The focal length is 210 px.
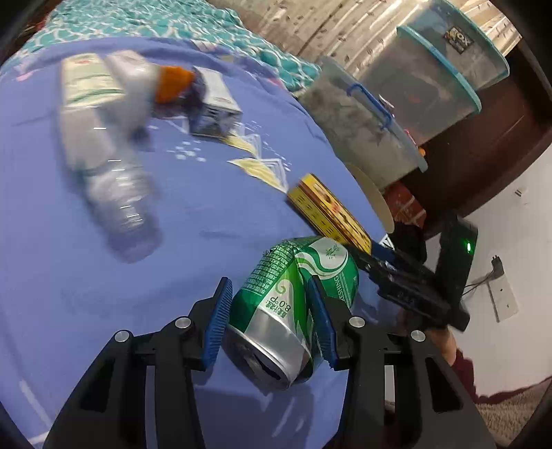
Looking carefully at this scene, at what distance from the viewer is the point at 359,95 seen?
1.498ft

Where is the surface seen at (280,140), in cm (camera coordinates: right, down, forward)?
(1.5, -14.4, 31.1)

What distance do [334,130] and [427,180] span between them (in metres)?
0.977

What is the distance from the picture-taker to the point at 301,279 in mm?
121

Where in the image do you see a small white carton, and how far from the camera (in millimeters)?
[215,103], 182 millimeters

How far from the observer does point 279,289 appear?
111 mm

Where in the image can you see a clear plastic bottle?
(103, 145)

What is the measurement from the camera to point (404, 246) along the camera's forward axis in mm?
885

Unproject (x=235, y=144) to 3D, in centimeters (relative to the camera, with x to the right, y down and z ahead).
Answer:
(-4.3, -10.6, 23.7)

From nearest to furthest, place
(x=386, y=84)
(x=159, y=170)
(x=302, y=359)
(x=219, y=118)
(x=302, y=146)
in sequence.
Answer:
(x=302, y=359), (x=159, y=170), (x=219, y=118), (x=302, y=146), (x=386, y=84)

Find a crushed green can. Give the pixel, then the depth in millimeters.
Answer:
(293, 304), 109 millimeters

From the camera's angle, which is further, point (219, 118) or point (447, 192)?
point (447, 192)

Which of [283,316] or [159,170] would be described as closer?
[283,316]

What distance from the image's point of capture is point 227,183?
0.644ft

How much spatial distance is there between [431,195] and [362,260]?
1.296 meters

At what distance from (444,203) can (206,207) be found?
57.71 inches

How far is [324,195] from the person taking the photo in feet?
0.749

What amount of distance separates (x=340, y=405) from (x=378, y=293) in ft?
0.371

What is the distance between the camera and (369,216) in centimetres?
36.2

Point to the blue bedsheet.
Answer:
(51,259)

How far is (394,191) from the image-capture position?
1.118 metres
